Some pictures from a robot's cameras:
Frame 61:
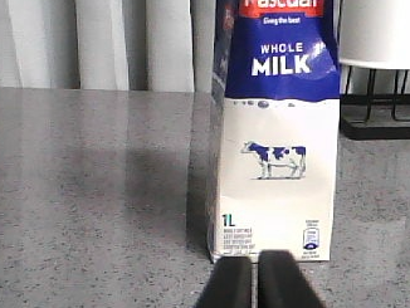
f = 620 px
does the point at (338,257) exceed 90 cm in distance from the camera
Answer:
nope
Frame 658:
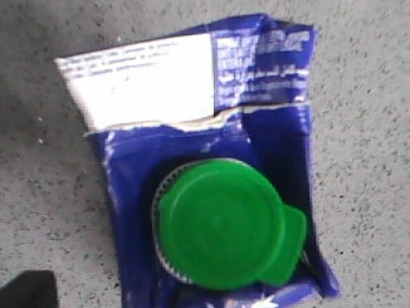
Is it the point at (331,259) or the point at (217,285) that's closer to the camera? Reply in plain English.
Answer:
That would be the point at (217,285).
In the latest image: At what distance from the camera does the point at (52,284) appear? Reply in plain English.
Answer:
It's roughly 10.5 cm from the lens.
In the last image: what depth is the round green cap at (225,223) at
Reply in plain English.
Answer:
Looks like 15.7 cm.
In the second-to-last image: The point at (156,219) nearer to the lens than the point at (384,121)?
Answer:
yep
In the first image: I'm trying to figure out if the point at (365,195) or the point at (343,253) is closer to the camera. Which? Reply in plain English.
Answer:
The point at (343,253), I think.
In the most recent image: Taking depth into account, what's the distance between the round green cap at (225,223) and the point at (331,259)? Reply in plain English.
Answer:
roughly 20.4 cm
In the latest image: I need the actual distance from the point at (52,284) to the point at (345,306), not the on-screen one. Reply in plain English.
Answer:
Around 26.3 cm, point to point.
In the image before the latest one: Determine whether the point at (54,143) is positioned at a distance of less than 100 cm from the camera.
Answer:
yep
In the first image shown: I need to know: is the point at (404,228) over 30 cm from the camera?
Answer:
yep
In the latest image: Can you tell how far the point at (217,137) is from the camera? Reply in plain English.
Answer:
I'd say 16.5 cm.
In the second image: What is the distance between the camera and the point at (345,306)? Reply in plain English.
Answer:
Estimated at 33.9 cm.
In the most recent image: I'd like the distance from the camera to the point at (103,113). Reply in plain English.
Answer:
Estimated at 15.8 cm.
